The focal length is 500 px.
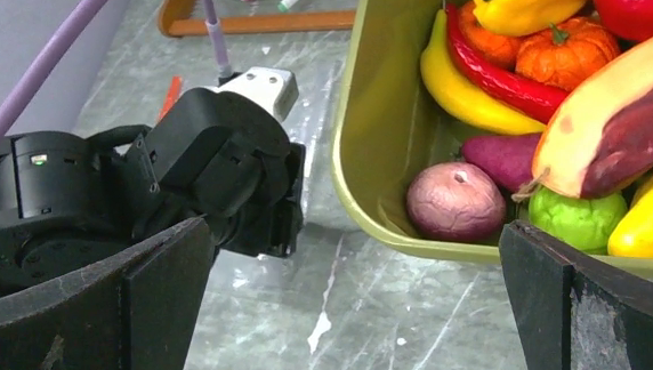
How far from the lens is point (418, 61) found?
43.4cm

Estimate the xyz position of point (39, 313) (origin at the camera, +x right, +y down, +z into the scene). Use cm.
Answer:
(-4.5, 2.0, 8.3)

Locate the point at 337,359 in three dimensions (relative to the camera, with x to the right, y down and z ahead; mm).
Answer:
(11, 157, 454)

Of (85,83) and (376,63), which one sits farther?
(85,83)

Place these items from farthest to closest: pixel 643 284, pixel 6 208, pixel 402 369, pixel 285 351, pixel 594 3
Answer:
pixel 285 351, pixel 402 369, pixel 594 3, pixel 6 208, pixel 643 284

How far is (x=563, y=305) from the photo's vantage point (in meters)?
0.097

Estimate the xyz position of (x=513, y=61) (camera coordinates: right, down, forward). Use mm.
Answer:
(159, -105, 405)

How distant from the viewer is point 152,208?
0.973 feet

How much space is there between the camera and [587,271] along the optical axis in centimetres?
9.2

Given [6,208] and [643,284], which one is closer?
[643,284]

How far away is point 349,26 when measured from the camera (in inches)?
22.42

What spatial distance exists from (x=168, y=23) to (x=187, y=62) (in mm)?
63

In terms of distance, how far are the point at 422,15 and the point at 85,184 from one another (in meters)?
0.297

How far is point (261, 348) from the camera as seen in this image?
0.496m

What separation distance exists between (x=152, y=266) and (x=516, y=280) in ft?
0.301

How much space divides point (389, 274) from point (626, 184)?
224 millimetres

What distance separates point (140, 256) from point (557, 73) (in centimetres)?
34.0

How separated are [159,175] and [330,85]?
31.2 centimetres

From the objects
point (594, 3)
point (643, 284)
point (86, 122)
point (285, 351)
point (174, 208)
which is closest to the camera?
point (643, 284)

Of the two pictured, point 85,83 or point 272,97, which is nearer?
point 272,97

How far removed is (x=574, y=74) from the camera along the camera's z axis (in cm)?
35.2

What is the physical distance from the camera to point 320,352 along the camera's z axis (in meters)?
0.464

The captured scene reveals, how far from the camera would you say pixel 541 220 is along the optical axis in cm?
32.8
